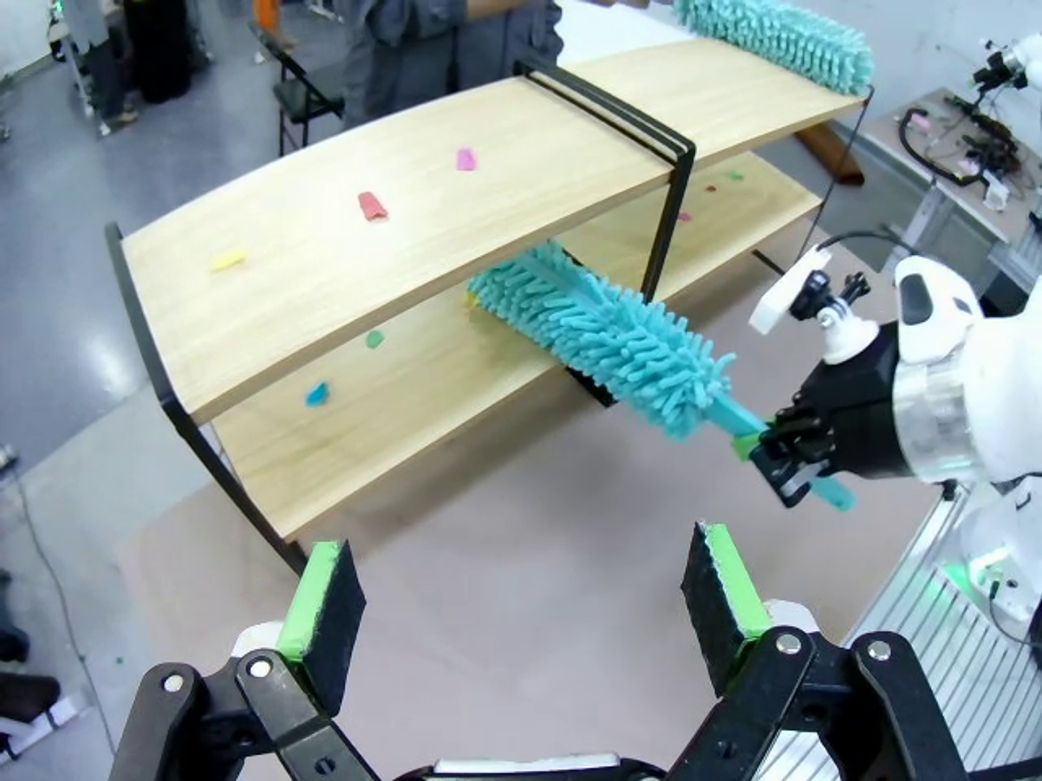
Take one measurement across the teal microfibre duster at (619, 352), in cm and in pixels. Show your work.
True size ≈ 8.1 cm
Edge pixels: (599, 383), (654, 302)
Size in the image = √((654 − 599)² + (383 − 302)²) = 98 px
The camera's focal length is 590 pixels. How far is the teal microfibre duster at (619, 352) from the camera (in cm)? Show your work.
Distance from the camera = focal length × true size ÷ size in the image = 590 × 8.1 ÷ 98 = 48.8 cm
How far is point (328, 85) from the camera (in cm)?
209.3
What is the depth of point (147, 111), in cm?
275.9
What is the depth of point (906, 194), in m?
2.711
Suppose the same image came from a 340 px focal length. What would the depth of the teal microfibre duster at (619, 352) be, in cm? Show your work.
Distance from the camera = focal length × true size ÷ size in the image = 340 × 8.1 ÷ 98 = 28.1 cm
